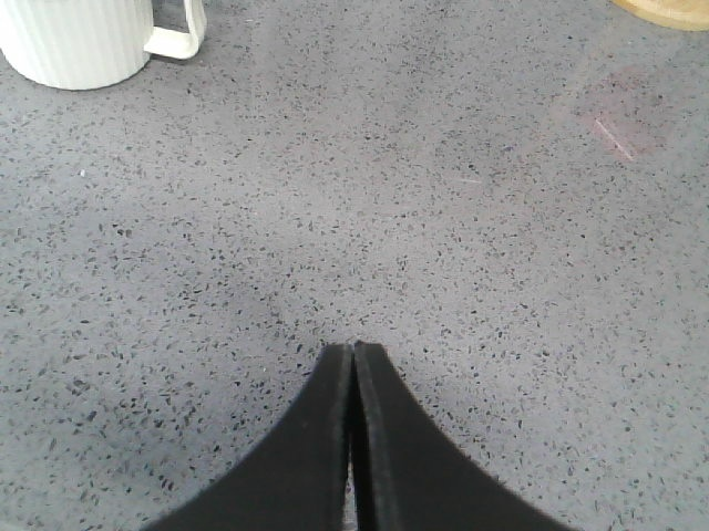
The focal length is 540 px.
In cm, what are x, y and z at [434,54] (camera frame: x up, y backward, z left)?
(12.4, -34.4, -5.3)

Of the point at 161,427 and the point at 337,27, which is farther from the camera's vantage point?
the point at 337,27

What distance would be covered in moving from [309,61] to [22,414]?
0.230 m

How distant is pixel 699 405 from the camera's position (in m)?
0.253

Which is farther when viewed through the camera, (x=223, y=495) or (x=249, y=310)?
(x=249, y=310)

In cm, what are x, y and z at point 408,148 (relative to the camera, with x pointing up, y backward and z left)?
(5.7, -30.0, -3.2)

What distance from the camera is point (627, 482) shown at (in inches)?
8.95

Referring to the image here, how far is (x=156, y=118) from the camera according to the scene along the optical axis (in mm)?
278

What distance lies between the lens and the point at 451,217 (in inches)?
11.09

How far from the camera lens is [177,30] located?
12.37 inches

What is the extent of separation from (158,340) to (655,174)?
0.290 metres

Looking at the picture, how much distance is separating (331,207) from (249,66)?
0.102 m

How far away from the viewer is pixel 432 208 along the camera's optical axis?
282 mm

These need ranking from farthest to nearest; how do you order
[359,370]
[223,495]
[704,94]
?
1. [704,94]
2. [359,370]
3. [223,495]

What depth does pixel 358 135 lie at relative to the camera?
0.979 ft

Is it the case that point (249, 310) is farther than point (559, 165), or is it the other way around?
point (559, 165)

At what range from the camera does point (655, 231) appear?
303 mm

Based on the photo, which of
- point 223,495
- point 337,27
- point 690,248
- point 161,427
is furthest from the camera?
point 337,27

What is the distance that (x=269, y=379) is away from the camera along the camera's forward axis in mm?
223

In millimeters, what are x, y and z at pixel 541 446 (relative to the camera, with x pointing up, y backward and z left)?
(-81, -228, -79)

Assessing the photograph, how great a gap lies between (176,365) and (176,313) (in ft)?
0.074

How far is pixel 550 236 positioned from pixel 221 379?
0.181 meters

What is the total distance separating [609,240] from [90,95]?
28.0 cm
